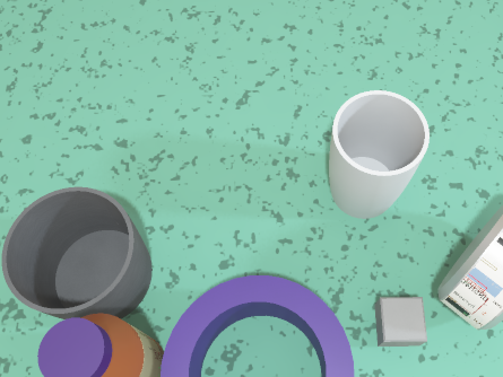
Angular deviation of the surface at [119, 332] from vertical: 24°
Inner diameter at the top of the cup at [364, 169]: 5.1 centimeters
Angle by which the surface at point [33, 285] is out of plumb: 3°
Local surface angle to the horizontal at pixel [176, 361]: 0°
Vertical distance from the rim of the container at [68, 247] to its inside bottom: 6.5 centimeters
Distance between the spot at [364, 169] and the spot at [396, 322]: 9.9 centimeters
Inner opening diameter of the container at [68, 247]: 6.9 centimeters
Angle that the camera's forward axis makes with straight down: 22°
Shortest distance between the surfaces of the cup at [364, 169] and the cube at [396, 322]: 5.7 centimeters
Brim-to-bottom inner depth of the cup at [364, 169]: 8.1 centimeters
